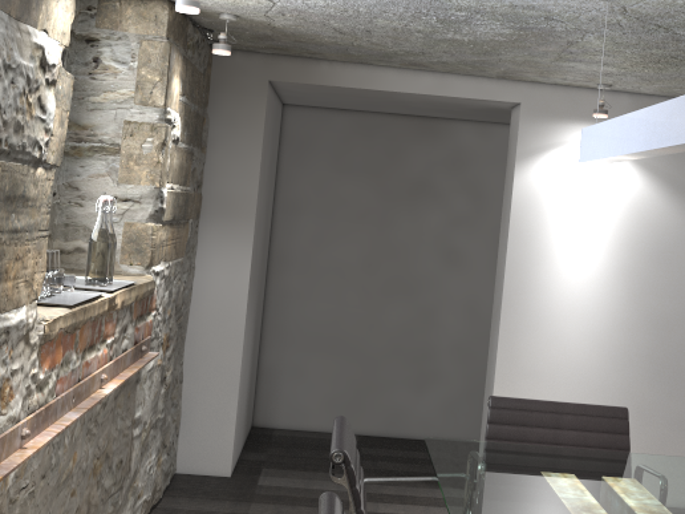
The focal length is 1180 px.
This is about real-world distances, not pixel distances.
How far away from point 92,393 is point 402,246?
13.1ft

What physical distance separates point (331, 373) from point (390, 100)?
1878 millimetres

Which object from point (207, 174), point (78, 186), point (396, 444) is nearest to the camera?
point (78, 186)

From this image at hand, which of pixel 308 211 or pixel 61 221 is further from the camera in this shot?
pixel 308 211

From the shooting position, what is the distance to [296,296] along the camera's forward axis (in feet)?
24.3

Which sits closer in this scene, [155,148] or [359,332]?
[155,148]

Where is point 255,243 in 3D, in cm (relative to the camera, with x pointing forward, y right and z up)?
(621, -45, 7)

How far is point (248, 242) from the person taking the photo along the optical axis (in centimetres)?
602

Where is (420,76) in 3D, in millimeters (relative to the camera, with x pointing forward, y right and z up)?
(5986, 396, 923)

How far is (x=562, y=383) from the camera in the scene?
6054 mm

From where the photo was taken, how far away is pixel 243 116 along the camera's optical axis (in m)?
6.00

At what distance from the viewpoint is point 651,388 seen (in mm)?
6053

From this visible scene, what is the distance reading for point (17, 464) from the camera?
105 inches

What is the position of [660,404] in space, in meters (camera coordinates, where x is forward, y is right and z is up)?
(6.06, 1.66, -0.77)

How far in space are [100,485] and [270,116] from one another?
2.77 metres

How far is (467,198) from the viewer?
24.2 ft

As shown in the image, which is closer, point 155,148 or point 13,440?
point 13,440

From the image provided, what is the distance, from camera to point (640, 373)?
19.9ft

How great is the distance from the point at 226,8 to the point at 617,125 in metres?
2.02

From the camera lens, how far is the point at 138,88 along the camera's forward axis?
4.62m

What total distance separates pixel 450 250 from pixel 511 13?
339 cm

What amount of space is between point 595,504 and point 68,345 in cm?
149

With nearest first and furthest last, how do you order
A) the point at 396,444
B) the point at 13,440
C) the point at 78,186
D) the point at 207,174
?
the point at 13,440 < the point at 78,186 < the point at 207,174 < the point at 396,444
